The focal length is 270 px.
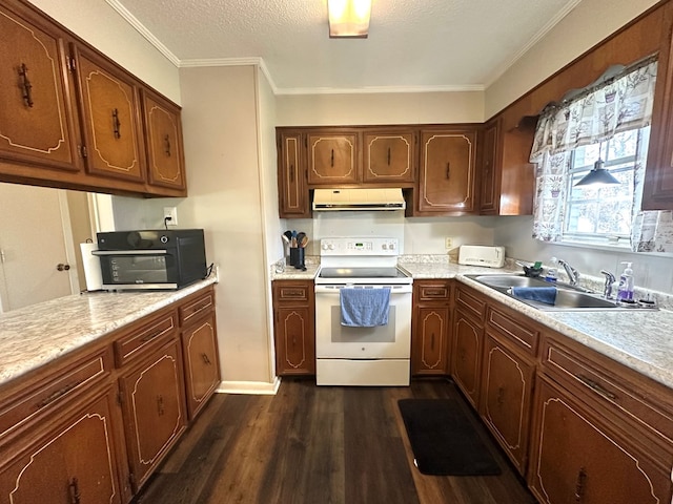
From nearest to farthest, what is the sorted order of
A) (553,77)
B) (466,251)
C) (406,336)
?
1. (553,77)
2. (406,336)
3. (466,251)

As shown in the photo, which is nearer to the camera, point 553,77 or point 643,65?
point 643,65

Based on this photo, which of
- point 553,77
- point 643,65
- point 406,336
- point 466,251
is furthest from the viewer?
point 466,251

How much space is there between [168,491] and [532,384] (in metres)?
1.88

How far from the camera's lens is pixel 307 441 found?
172 centimetres

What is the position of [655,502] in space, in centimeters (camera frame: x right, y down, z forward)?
(92, 72, 79)

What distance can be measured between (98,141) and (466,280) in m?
2.34

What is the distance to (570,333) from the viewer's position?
1046 mm

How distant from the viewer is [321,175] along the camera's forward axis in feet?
8.18

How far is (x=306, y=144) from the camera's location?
2.47 m

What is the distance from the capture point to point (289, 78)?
7.39 ft

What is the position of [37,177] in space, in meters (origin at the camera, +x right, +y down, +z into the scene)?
(-1.18, -0.29, 1.09)

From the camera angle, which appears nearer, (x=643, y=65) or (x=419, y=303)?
(x=643, y=65)

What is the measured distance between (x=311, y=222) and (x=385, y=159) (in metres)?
0.92

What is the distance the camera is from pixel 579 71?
1.47 m

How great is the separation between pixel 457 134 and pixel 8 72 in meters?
2.72

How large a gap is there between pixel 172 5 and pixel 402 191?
204 cm

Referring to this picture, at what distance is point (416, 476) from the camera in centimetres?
148

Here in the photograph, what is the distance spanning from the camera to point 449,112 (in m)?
2.47

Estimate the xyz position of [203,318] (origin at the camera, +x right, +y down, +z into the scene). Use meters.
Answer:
(-0.95, 0.48, 1.97)

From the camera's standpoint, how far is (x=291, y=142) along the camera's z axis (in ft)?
8.10

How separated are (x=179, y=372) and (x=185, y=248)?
2.50ft

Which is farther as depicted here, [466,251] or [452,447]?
[466,251]
